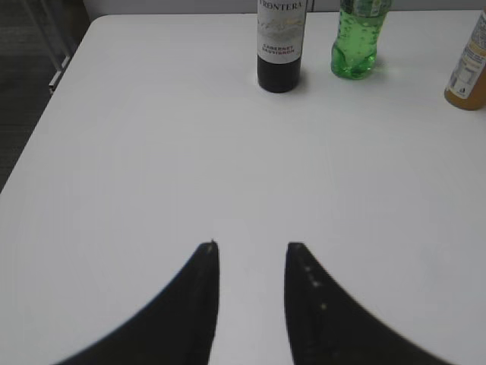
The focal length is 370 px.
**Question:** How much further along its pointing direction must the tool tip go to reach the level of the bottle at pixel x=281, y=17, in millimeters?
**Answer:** 410

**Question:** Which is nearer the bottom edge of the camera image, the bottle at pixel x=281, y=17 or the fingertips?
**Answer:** the fingertips

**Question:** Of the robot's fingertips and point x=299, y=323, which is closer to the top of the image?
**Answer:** the robot's fingertips

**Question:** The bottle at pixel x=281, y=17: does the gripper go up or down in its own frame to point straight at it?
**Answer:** up

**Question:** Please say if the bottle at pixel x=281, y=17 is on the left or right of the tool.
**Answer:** right

